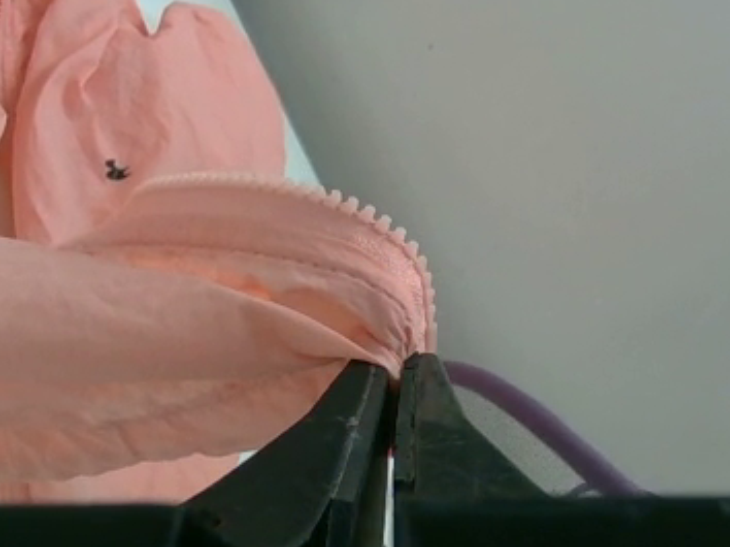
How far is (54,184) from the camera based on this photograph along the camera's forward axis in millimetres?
427

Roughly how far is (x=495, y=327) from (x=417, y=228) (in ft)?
0.44

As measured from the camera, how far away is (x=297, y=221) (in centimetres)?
15.4

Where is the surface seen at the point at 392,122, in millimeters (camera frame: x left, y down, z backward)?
(-31, -161, -866)

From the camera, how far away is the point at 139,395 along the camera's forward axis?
0.517ft

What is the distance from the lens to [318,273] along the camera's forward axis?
15.1 cm

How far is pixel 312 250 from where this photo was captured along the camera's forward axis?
0.15m

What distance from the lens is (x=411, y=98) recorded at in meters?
0.85

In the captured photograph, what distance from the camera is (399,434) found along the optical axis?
103 millimetres

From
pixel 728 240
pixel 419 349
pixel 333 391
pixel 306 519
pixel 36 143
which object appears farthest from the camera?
pixel 728 240

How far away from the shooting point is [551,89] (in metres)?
0.79

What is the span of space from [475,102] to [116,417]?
0.71 m

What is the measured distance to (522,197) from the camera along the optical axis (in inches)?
31.87

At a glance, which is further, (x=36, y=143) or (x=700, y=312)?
(x=700, y=312)

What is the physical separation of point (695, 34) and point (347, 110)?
36.6 centimetres

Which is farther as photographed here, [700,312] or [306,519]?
[700,312]

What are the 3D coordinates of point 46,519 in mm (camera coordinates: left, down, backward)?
(14, 11, -35)

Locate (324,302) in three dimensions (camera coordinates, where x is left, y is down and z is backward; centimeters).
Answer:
(0.7, 0.5, -15.0)

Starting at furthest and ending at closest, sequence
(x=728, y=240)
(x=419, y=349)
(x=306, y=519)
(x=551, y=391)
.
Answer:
1. (x=551, y=391)
2. (x=728, y=240)
3. (x=419, y=349)
4. (x=306, y=519)

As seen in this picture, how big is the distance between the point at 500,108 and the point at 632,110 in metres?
0.13

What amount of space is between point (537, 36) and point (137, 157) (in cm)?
46.5

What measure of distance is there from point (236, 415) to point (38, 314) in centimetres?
4.2

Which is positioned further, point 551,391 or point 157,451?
point 551,391
